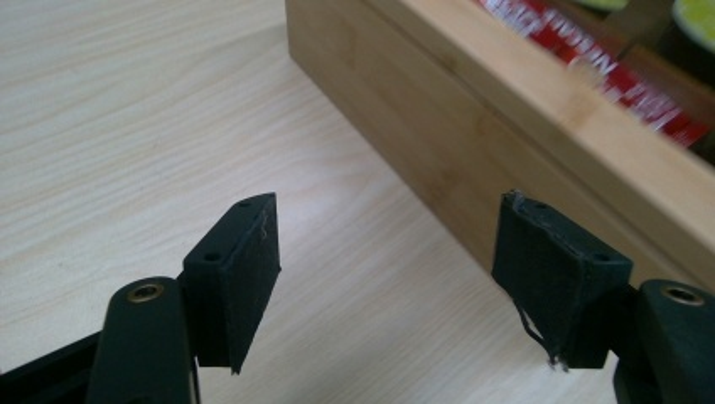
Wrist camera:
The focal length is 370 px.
Operator: Could you estimate how far the box wall at (439, 135) is from the camera (cm)? No need to be exact.
Robot: 15
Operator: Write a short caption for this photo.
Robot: Open gripper beside a wooden box
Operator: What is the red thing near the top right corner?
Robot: It looks like a narrow red packet or wrapper with white lettering, lying inside the wooden box.
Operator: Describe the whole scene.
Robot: Two dark gripper fingers reach in from the bottom of the view, held apart over a pale wood-grain surface. A wooden box runs along the right side, with a red item with white lettering and some yellow-green things partly visible inside it.
